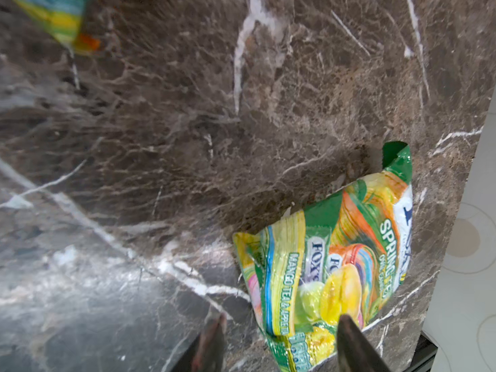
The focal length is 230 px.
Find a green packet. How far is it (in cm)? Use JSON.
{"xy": [324, 264], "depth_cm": 13.4}
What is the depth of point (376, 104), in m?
0.17
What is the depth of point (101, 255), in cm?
10.6
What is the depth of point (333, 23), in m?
0.13
